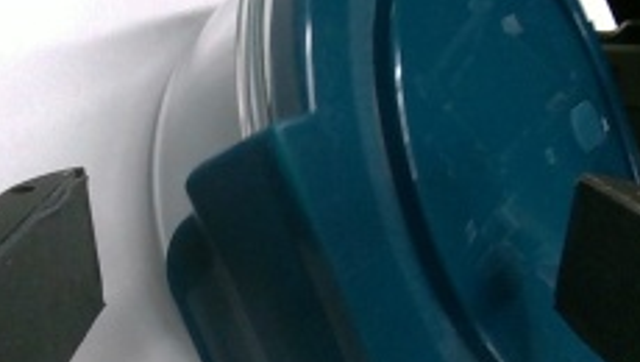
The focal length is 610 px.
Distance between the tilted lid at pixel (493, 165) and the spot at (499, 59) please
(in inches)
1.1
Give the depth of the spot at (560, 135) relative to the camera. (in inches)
5.7
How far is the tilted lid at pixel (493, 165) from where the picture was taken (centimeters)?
11.9
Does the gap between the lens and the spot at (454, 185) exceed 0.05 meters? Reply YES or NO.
YES
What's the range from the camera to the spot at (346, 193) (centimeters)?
7.8
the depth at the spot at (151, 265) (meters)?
0.134
